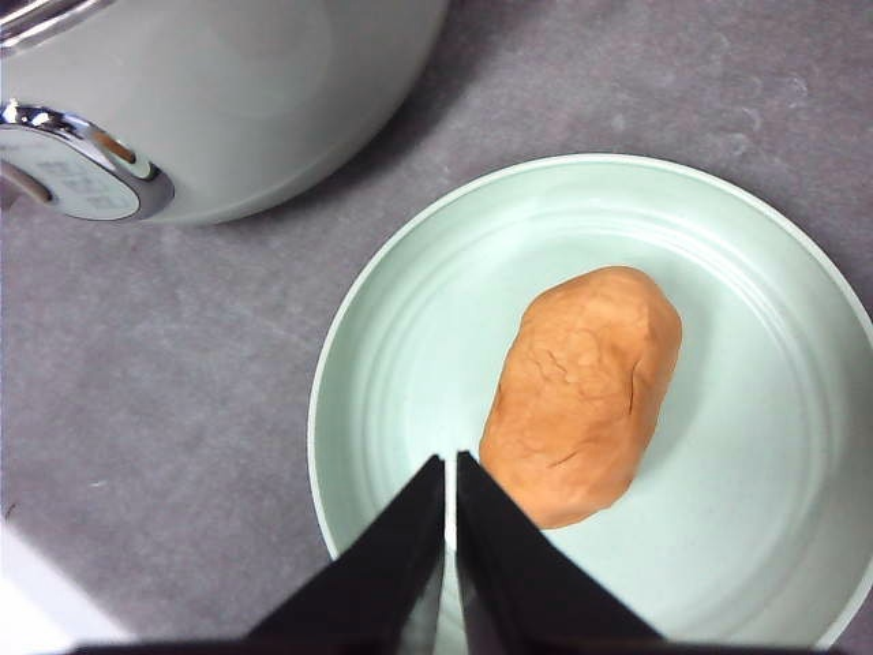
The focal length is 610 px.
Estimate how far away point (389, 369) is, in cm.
25.8
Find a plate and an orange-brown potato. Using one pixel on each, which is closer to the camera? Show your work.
Plate: pixel (738, 538), depth ≈ 21.1 cm
Orange-brown potato: pixel (592, 355), depth ≈ 18.7 cm
Compare the depths: 18.7 < 21.1
Answer: orange-brown potato
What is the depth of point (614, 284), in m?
0.196
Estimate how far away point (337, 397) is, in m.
0.248
